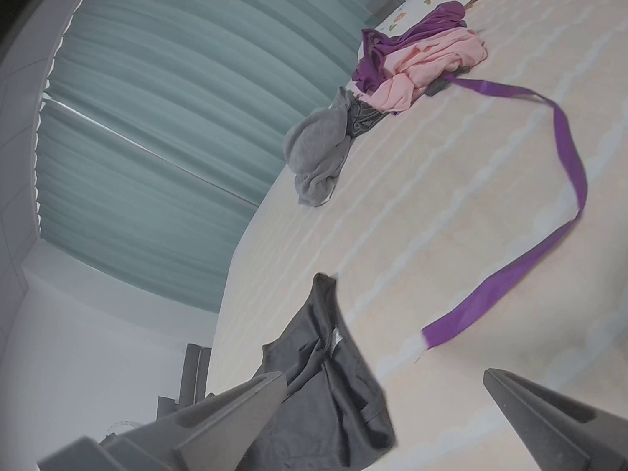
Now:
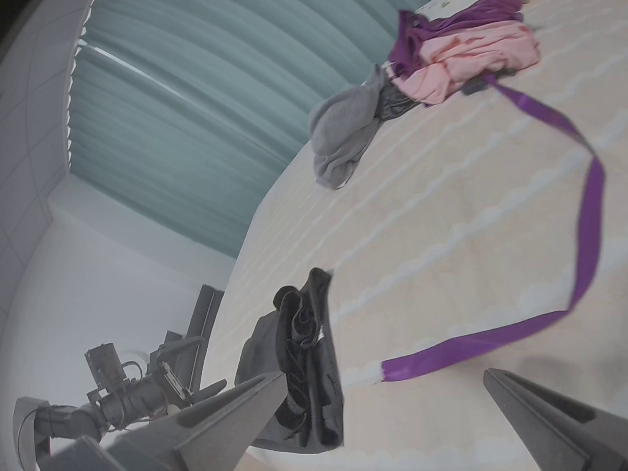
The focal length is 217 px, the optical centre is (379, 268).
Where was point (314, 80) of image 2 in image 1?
[275, 120]
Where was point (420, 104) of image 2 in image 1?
[389, 113]
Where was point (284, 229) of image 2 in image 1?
[270, 259]
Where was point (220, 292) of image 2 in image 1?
[207, 348]
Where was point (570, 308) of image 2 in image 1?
[578, 214]
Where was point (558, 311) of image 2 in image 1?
[570, 220]
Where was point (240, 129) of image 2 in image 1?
[208, 176]
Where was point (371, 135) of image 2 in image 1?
[346, 151]
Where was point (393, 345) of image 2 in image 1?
[426, 314]
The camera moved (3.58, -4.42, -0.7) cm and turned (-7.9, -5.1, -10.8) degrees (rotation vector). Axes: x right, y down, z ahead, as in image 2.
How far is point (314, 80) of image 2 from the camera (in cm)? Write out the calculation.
Same point in image 1: (275, 120)
Lens distortion: too large to triangulate
Depth by eye ≈ 110.7 cm
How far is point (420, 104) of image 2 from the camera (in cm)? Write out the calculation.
Same point in image 1: (389, 113)
Lens distortion: too large to triangulate
Depth by eye ≈ 33.5 cm
